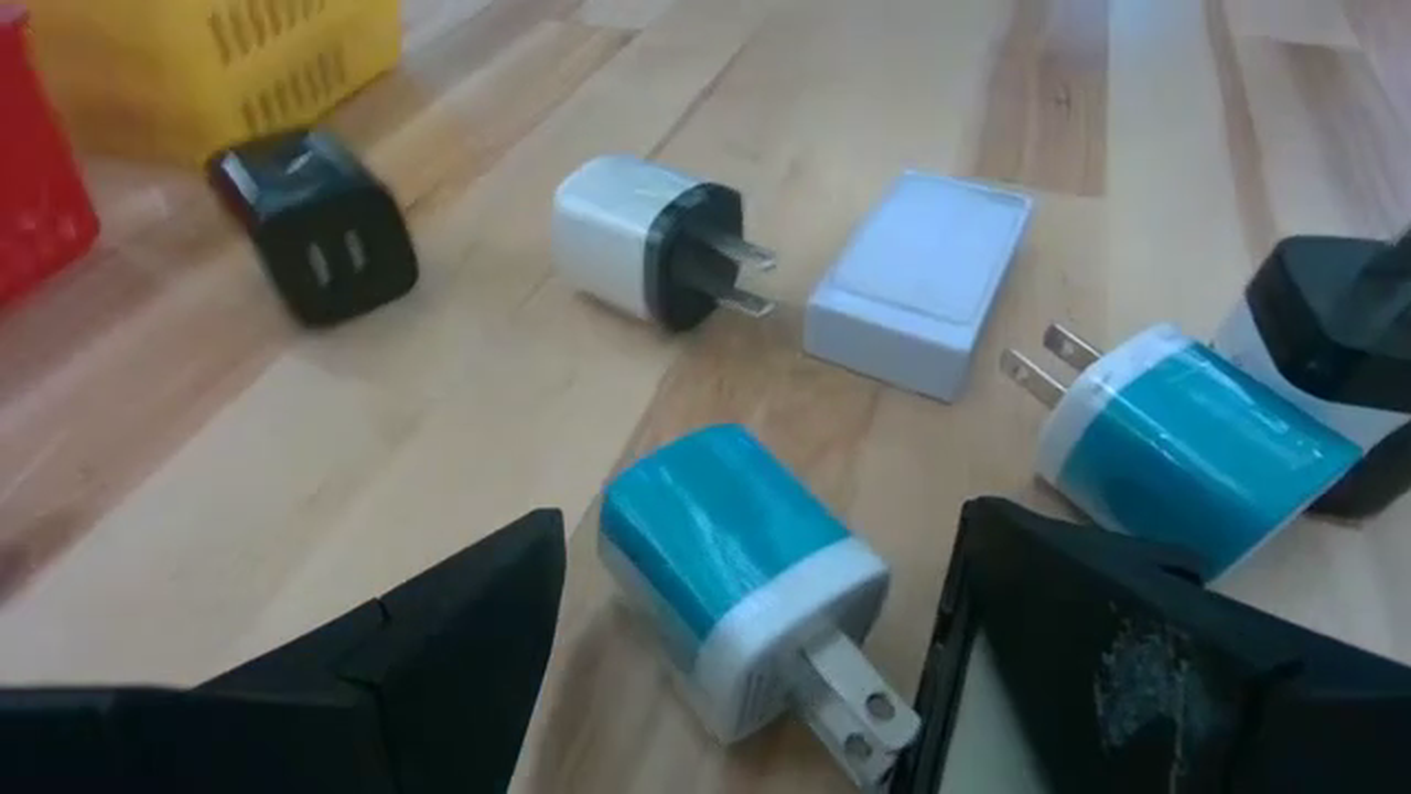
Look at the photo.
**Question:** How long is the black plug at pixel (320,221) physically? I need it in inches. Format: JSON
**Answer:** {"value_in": 1.9}

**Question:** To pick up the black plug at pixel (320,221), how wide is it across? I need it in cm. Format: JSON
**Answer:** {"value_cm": 3.1}

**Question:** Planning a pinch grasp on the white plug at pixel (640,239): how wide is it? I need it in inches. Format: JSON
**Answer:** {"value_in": 1.8}

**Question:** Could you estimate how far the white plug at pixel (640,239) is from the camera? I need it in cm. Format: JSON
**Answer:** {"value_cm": 15.6}

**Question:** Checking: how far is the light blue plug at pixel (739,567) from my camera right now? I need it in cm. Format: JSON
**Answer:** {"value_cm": 10.0}

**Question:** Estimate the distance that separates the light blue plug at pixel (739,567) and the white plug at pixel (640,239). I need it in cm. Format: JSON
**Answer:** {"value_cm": 8.4}

